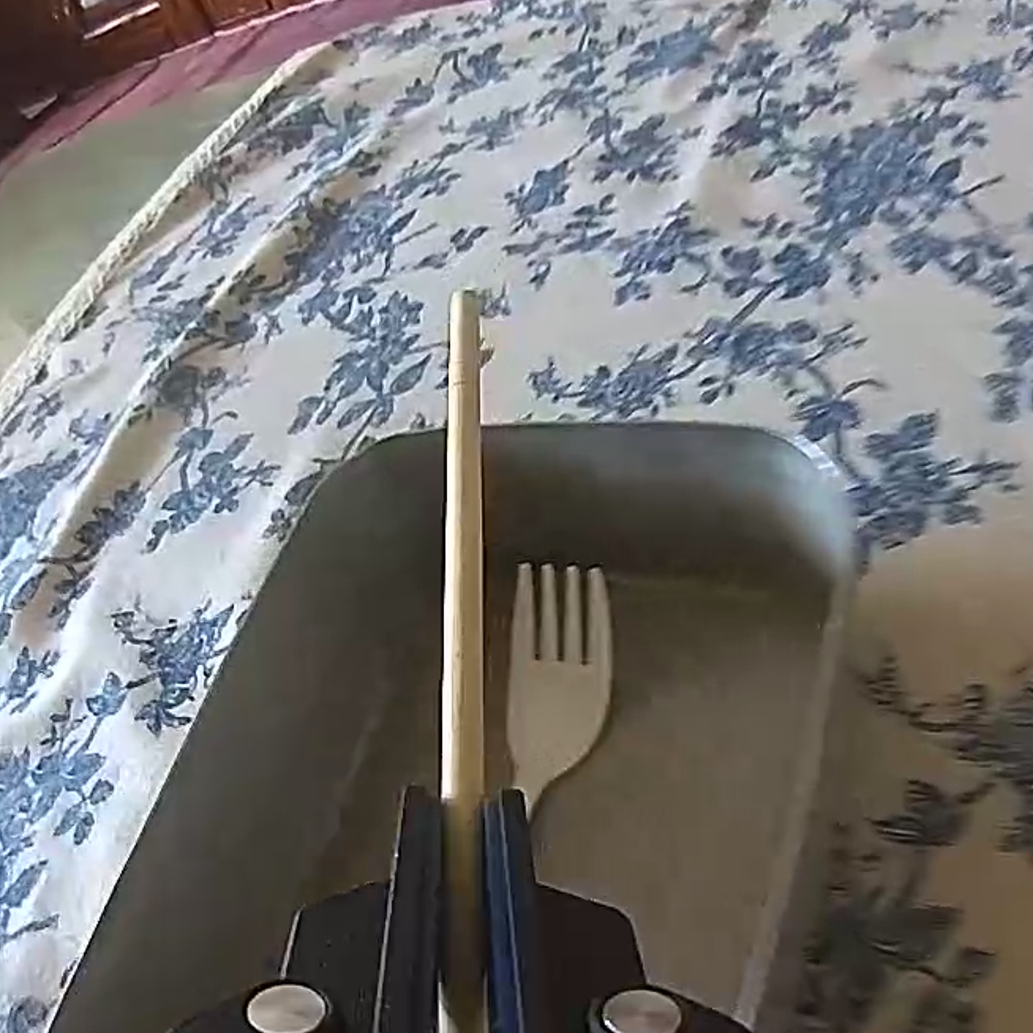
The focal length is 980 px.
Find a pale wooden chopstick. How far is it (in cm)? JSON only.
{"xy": [463, 529], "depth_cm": 15.0}
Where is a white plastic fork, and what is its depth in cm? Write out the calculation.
Location: (558, 656)
Endpoints: (555, 782), (565, 567)
Size in pixels = √((565 − 555)² + (782 − 567)²) = 215 px
Actual size ≈ 4.9 cm
Distance from the camera = focal length × actual size / size in pixels = 980 × 4.9 / 215 = 22.3 cm
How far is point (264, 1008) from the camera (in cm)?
7.9
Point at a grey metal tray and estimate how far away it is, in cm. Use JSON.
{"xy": [310, 624], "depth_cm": 22.2}
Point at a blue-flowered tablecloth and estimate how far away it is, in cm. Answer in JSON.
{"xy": [1021, 182], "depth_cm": 28.0}
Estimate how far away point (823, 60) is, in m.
0.378
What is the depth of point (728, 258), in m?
0.305
